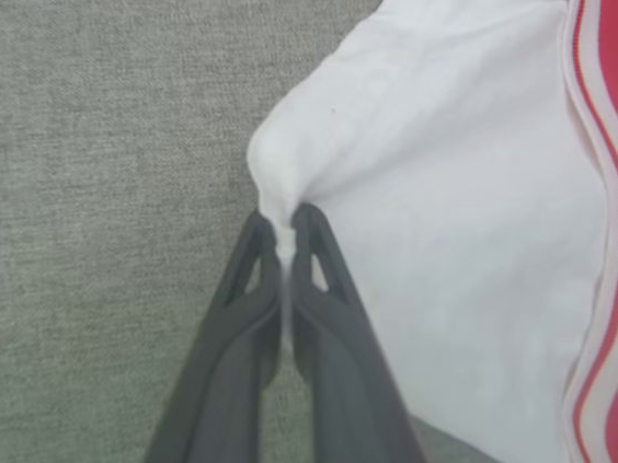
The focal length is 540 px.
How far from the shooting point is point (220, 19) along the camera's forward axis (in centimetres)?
15.0

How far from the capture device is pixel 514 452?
153 mm

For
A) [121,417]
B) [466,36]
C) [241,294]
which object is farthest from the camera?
[466,36]

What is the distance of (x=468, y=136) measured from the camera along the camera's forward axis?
151mm

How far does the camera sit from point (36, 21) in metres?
0.139

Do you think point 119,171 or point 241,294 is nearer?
point 241,294

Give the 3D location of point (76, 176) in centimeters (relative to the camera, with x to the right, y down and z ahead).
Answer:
(-5.9, -1.4, 13.5)

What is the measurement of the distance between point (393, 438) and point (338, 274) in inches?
1.18

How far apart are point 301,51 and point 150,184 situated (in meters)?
0.058

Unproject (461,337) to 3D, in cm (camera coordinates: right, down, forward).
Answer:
(4.1, 2.9, 14.9)

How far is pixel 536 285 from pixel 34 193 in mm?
137

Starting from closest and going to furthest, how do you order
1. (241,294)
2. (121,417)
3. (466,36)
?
(241,294)
(121,417)
(466,36)

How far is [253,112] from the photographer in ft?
0.486

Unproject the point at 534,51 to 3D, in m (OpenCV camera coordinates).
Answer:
(0.068, -0.055, 0.158)

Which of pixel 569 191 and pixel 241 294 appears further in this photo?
pixel 569 191

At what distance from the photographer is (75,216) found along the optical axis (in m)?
0.134

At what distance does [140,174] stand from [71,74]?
0.109 ft

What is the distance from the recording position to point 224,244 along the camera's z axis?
141 millimetres

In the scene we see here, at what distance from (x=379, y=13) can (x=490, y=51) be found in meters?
0.034

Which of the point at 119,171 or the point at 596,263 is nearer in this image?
the point at 119,171

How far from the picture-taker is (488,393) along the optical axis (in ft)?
0.496

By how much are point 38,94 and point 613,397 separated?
0.179m

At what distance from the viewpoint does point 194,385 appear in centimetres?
6.5
